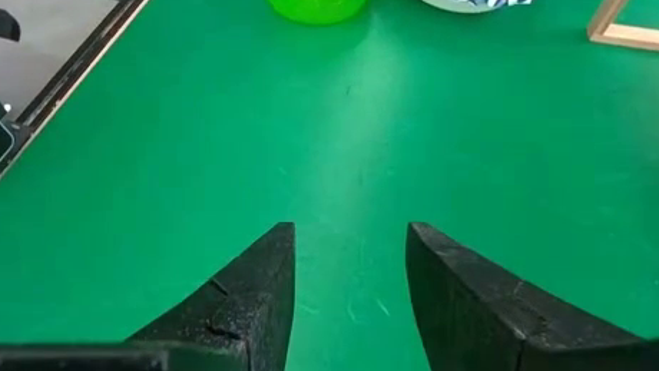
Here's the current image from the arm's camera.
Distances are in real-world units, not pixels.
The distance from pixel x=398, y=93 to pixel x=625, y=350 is 14.3 inches.
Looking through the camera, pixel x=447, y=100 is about 15.5 inches away.
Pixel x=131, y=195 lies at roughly 12.9 inches from the camera.
